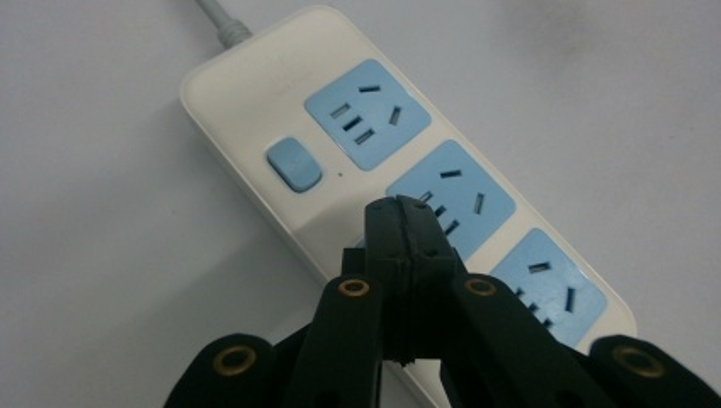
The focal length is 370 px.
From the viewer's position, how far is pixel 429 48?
0.177 metres

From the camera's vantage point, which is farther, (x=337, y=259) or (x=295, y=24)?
(x=295, y=24)

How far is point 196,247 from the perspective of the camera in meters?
0.136

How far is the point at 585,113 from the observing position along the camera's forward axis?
180mm

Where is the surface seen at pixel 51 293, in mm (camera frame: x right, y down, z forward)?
(-106, 31, 125)

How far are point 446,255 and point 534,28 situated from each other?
0.556 feet

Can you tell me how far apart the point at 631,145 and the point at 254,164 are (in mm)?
177

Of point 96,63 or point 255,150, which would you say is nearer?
point 255,150

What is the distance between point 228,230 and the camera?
13.9 cm

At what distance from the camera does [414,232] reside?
8.4 centimetres

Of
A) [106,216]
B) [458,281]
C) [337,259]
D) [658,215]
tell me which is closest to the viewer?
[458,281]

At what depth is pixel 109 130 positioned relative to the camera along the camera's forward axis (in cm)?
14.5

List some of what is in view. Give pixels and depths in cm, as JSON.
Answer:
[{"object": "power strip", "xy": [281, 101], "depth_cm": 12.6}]

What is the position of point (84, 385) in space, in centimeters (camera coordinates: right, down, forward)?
(-9.0, 5.9, 11.9)

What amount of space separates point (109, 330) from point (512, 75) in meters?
0.199

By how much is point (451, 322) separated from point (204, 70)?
113mm

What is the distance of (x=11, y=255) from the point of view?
0.418 feet

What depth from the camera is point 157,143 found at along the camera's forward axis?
0.478 feet
